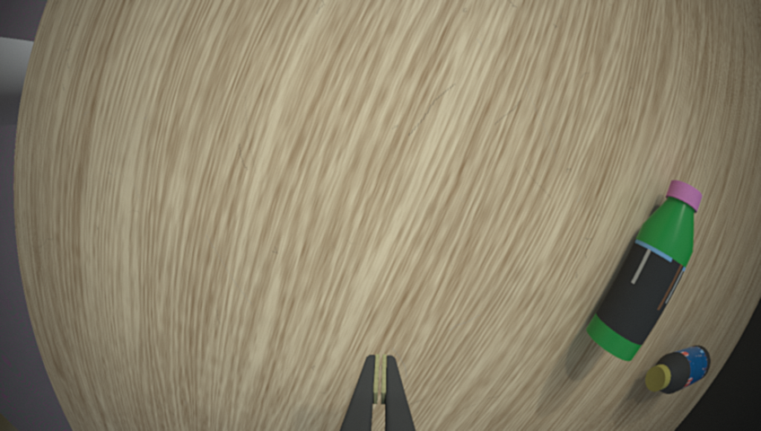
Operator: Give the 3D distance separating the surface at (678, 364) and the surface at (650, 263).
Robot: roughly 8 inches
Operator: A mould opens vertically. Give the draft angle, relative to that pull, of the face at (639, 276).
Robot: roughly 13 deg
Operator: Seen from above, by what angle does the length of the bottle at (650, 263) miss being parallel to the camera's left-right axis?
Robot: roughly 68 deg
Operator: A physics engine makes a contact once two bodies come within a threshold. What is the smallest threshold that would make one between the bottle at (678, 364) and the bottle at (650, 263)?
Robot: roughly 5 inches
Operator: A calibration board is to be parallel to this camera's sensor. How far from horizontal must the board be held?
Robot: roughly 17 deg
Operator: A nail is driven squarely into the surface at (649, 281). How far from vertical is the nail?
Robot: roughly 56 deg
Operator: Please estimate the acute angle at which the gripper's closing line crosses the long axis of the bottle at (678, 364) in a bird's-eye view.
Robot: roughly 9 deg
